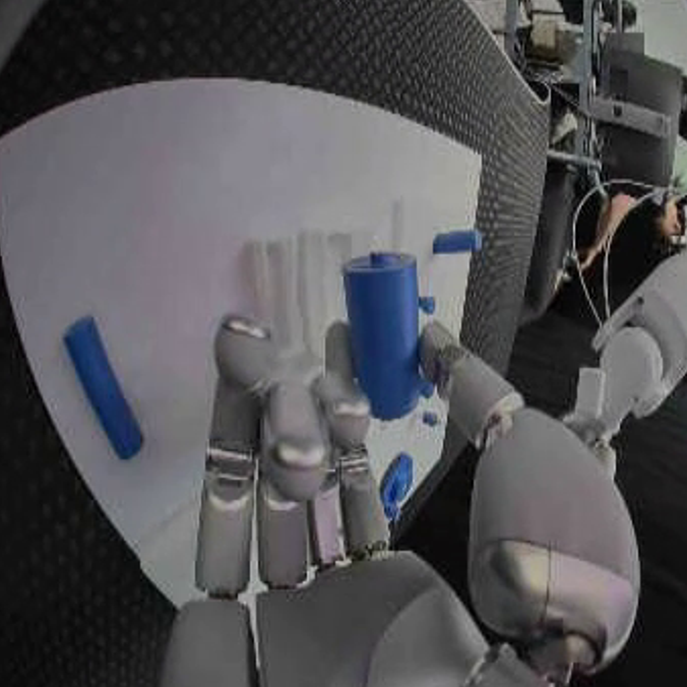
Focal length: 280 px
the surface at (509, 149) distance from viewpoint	322 millimetres
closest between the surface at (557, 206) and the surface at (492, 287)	The surface at (492, 287)
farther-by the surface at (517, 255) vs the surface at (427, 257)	225 millimetres
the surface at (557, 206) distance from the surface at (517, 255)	896 millimetres
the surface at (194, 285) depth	124 millimetres
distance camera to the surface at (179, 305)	121 millimetres
